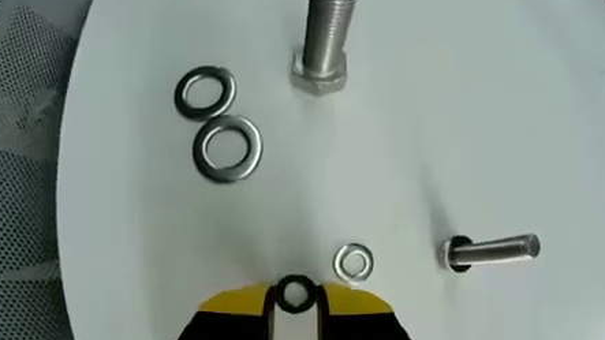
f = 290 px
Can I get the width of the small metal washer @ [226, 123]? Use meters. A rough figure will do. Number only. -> 0.04
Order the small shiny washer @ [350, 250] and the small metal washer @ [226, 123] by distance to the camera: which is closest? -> small shiny washer
